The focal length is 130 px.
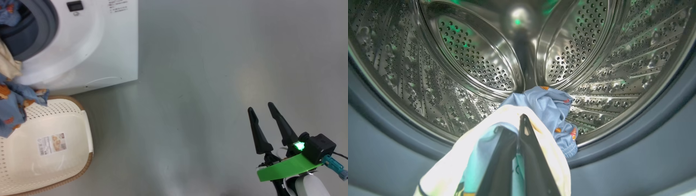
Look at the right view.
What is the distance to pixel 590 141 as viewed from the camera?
0.572ft

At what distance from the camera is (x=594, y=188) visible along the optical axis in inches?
5.51

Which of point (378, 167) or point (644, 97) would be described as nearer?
point (378, 167)

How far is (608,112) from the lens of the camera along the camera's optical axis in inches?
11.34

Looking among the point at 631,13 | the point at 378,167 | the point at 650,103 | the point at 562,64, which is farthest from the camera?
the point at 562,64

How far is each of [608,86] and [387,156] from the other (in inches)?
15.70

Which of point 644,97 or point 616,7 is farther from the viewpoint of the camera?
point 616,7

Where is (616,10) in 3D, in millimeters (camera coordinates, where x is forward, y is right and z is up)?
(304, 230, 202)

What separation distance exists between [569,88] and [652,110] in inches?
11.31

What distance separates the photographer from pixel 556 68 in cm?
40.3

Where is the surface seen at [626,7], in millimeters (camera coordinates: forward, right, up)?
(285, 241, 198)

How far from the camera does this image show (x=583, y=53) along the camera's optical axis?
0.38 m

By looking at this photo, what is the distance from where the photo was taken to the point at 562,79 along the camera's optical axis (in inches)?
16.57

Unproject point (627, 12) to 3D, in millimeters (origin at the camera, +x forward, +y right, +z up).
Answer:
(285, 243, 187)

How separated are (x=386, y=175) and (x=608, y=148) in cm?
22.7

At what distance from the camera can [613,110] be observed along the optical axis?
279 millimetres

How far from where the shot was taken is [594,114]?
31.4 cm

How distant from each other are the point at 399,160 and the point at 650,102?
10.49 inches

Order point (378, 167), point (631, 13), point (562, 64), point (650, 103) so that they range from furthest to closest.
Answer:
point (562, 64) > point (631, 13) > point (650, 103) > point (378, 167)

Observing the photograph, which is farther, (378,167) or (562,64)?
(562,64)

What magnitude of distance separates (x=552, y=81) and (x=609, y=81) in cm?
15.9

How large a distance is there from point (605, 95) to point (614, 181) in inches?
8.99

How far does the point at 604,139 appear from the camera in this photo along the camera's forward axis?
0.17 metres
